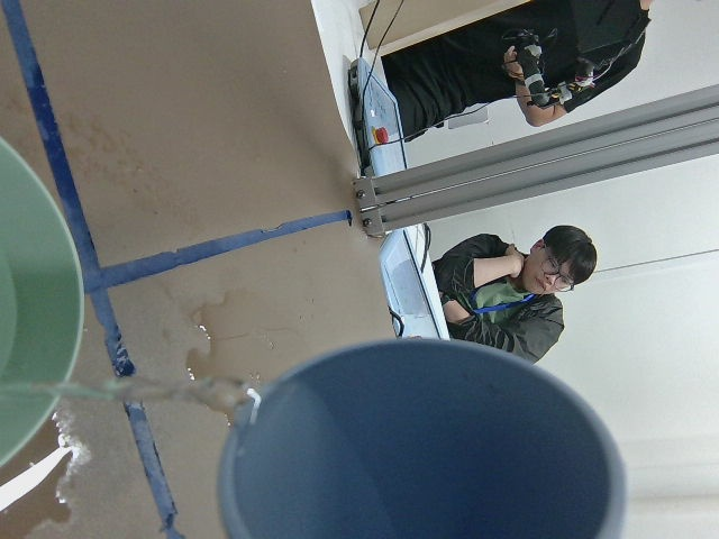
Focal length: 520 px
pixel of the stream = (147, 391)
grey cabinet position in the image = No grey cabinet visible
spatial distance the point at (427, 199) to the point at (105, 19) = 354 millimetres
